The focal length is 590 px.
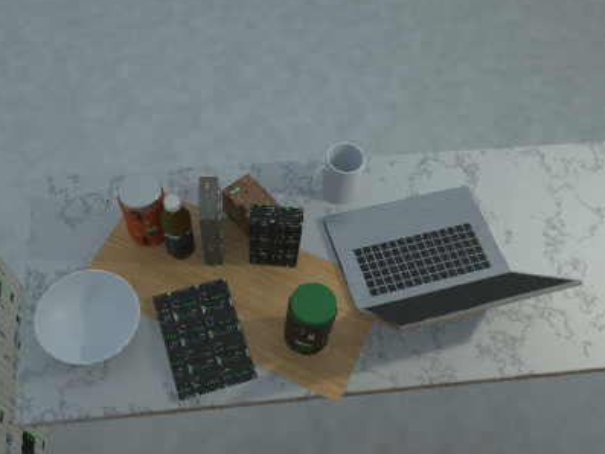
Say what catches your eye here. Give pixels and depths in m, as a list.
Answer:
- box (275,235): 1.100 m
- book (203,338): 1.087 m
- laptop (427,261): 1.219 m

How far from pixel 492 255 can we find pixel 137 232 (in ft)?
2.38

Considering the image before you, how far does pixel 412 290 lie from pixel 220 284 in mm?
384

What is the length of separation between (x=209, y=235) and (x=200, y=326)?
176mm

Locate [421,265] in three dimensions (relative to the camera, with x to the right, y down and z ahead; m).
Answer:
(0.243, 0.082, 1.212)

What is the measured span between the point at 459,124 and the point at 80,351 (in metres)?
1.95

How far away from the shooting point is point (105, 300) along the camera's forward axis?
111.4 centimetres

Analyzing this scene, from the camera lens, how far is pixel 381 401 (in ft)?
6.13

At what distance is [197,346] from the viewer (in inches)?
42.43

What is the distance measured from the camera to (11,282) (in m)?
1.58

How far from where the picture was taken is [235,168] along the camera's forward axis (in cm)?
132.5

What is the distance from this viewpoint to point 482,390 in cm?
192.0

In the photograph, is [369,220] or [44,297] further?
[369,220]

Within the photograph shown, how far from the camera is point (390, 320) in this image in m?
1.00

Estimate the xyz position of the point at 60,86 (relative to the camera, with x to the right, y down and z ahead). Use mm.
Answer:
(-1006, -578, 2488)

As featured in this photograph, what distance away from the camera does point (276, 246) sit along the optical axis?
1132 mm
